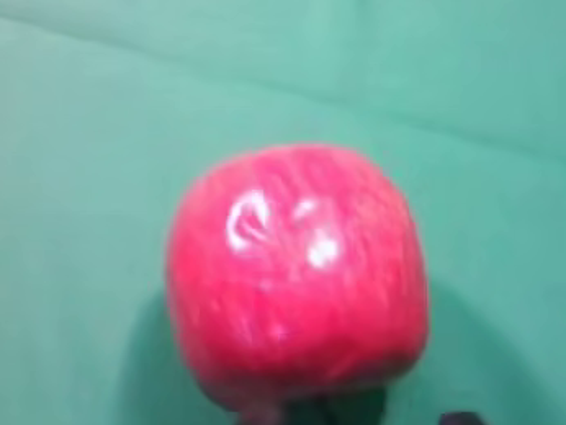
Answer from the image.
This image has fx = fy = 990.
how far is it the apple at pixel x=295, y=270 to pixel x=113, y=33 5.7 inches
how far is it pixel x=331, y=107 to pixel x=41, y=192 3.7 inches
how far is it pixel x=4, y=221 to pixel x=5, y=146 1.0 inches
how far is it pixel x=305, y=110 to pixel x=123, y=58 2.4 inches
what depth is the apple at pixel x=295, y=270 at 8.6 inches
distance camera pixel x=305, y=110 12.7 inches
the camera and pixel x=331, y=107 more than 22 inches apart? (Y/N) N
Compute the depth of pixel x=41, y=192 in camera coordinates. 12.2 inches
